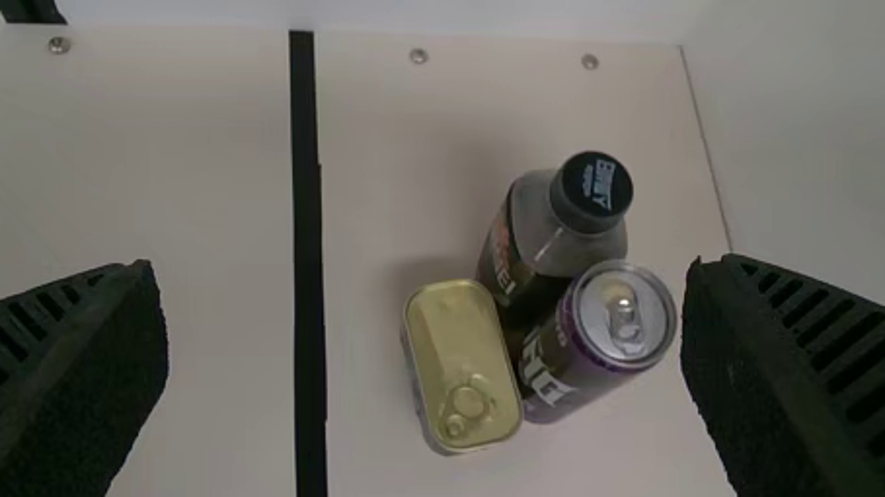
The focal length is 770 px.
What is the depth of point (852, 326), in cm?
9.1
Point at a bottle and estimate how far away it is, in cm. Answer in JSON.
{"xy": [558, 223], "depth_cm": 39.7}
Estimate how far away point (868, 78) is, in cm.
44.4
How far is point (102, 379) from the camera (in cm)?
9.5
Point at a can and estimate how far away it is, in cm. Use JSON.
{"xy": [609, 328], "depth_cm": 37.2}
